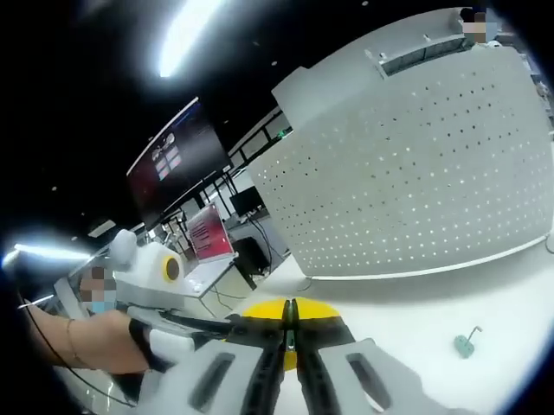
**Question:** I'd like the distance from the camera to the spot at pixel x=138, y=206.
Options: 356 mm | 719 mm | 506 mm | 1022 mm
**Answer:** 719 mm

**Question:** I'd like the distance from the camera to the spot at pixel x=149, y=271.
Options: 60 mm | 118 mm | 15 mm | 30 mm
**Answer:** 118 mm

**Question:** I'd like the distance from the camera to the spot at pixel x=318, y=156.
Options: 1311 mm | 338 mm | 531 mm | 834 mm
**Answer:** 338 mm

